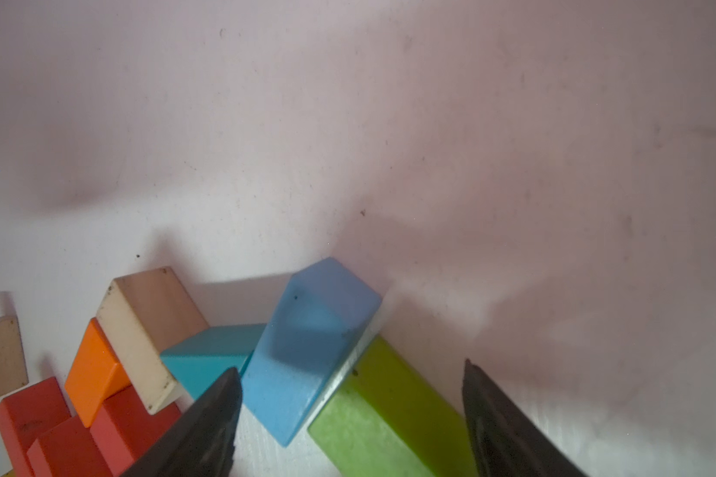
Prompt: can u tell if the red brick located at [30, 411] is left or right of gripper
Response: Left

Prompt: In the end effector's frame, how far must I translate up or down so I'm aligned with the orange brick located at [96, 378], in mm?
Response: 57 mm down

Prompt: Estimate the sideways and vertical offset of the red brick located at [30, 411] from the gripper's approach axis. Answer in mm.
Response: 250 mm to the left, 135 mm down

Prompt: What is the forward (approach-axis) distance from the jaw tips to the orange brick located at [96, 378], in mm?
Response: 42 mm

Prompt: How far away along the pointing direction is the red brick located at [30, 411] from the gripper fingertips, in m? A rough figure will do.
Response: 0.07 m

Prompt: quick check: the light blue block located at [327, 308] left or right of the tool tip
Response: Left

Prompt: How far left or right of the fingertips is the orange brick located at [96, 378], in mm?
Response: 143 mm to the left

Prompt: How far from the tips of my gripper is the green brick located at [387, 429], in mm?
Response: 17 mm

